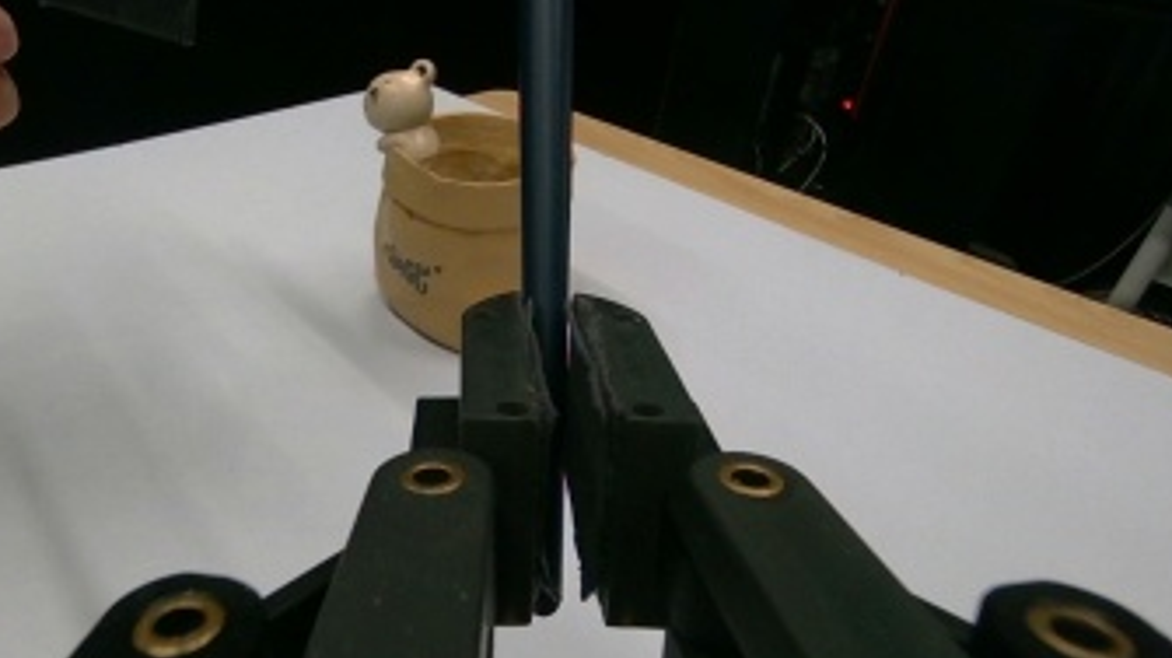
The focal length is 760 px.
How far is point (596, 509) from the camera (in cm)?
8.0
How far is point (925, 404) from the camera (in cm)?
29.6
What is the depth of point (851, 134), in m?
1.81
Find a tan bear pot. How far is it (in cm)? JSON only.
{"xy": [449, 260], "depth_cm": 28.9}
